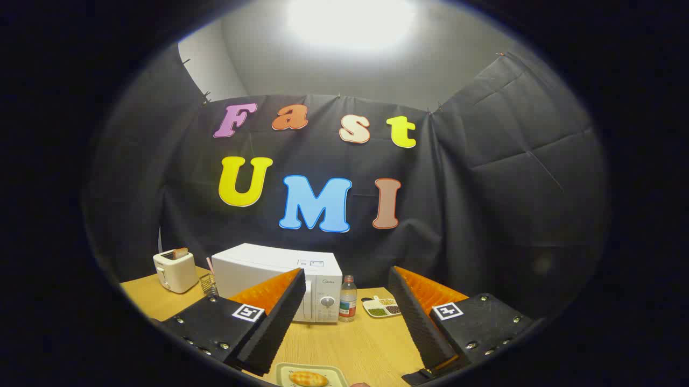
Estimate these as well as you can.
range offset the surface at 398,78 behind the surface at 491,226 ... 0.971 meters
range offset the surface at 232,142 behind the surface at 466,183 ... 0.128 meters
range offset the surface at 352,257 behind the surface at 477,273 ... 0.293 meters
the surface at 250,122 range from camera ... 0.865 meters
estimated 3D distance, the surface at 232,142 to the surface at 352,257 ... 1.001 meters
